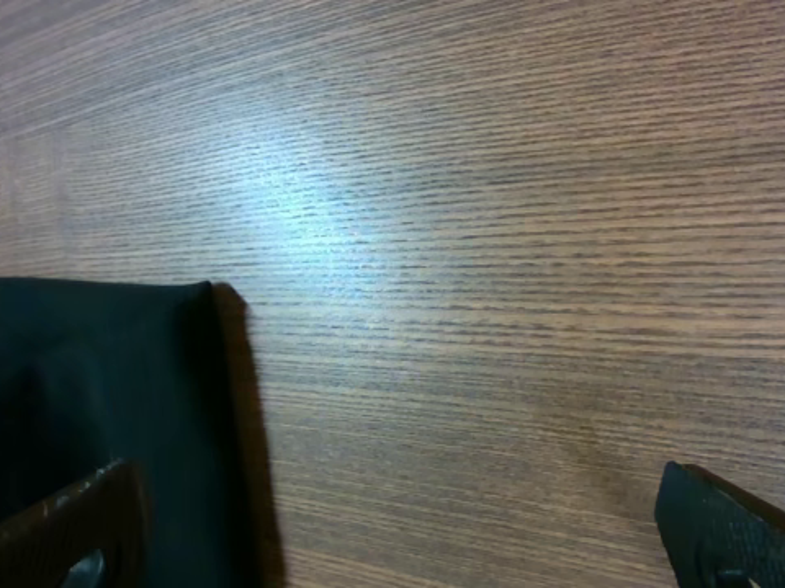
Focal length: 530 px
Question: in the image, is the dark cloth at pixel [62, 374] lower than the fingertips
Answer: no

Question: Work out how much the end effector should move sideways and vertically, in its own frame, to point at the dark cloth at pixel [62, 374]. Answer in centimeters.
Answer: left: 15.7, down: 5.9

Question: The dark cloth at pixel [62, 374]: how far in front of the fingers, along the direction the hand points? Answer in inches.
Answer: 4.9

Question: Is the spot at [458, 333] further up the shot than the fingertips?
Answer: yes

